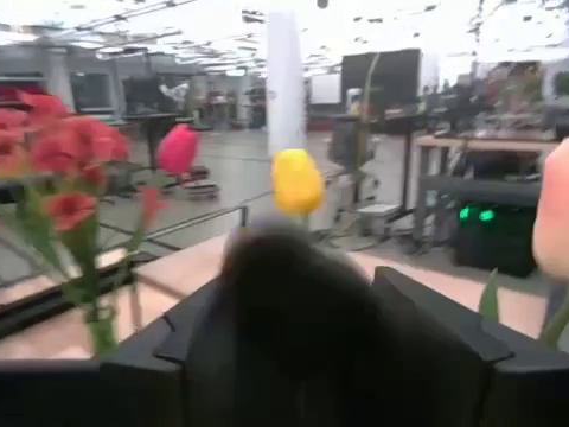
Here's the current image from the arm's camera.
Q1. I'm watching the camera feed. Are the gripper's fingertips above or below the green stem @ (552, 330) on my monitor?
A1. above

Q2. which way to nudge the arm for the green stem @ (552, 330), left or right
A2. right

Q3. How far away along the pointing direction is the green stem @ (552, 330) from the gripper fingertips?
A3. 0.019 m

